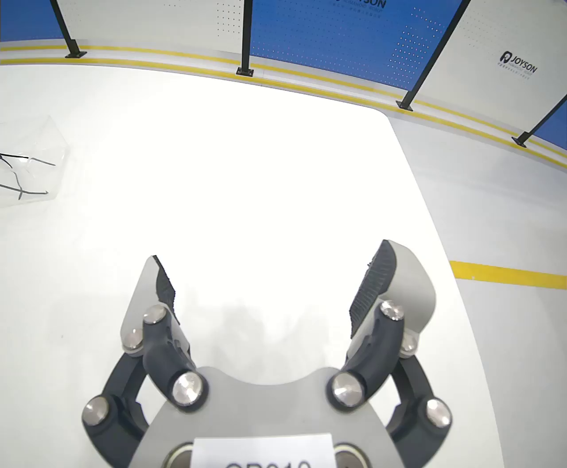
- lens-to-surface at (64, 182) distance: 23.4 centimeters
- larger camera distance the surface at (163, 317) or the surface at (487, 36): the surface at (487, 36)
- 3D distance between the surface at (336, 282) and the surface at (487, 36): 253.6 centimeters
- deeper object, the surface at (360, 52) vs the surface at (245, 255): the surface at (360, 52)
- spatial distance the surface at (457, 375) to the surface at (245, 255): 22.2 centimeters
- sensor-to-surface at (336, 282) distance: 21.5 centimeters
- depth at the surface at (457, 375): 18.2 centimeters
